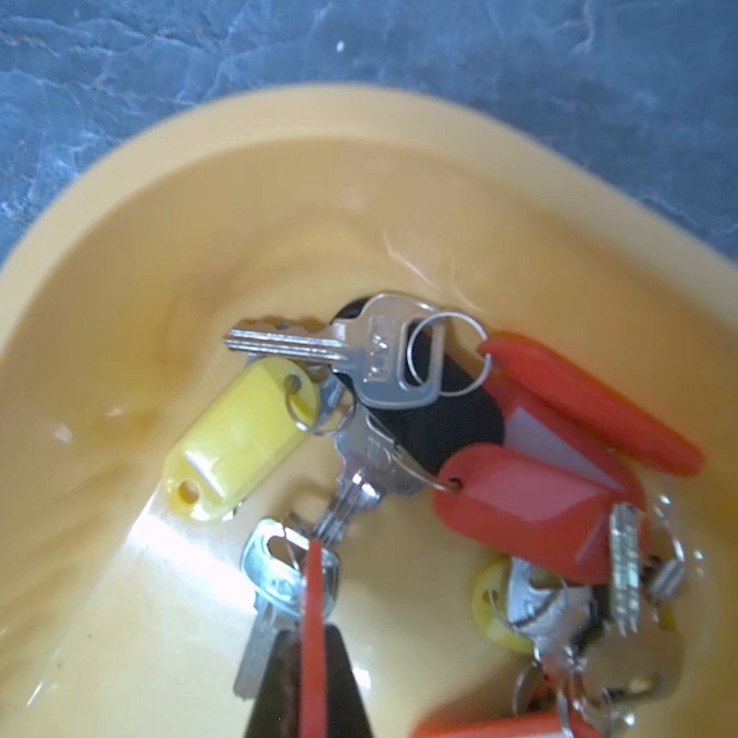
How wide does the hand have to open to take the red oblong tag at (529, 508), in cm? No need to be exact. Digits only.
2
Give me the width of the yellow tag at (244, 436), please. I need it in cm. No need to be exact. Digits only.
2
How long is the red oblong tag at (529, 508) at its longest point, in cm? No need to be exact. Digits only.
4
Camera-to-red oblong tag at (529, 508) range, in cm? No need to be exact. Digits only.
10
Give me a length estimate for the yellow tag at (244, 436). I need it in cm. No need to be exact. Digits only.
5
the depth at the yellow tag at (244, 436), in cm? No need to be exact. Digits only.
11
